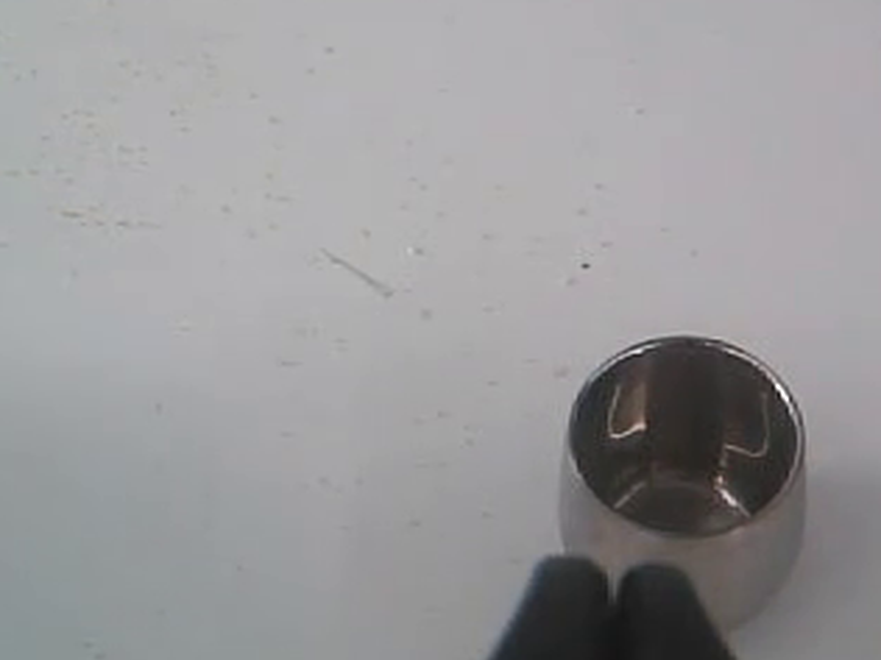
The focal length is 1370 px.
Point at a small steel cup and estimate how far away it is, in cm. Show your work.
Position in the image: (687, 444)
Edges: (571, 416), (802, 520)
Apparent size = √((802 - 571)² + (520 - 416)²) = 253 px
Real size ≈ 7.3 cm
Distance from the camera = focal length × real size / apparent size = 1370 × 7.3 / 253 = 39.5 cm
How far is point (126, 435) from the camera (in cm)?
47.7
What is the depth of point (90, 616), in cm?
43.4
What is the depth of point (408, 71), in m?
0.593
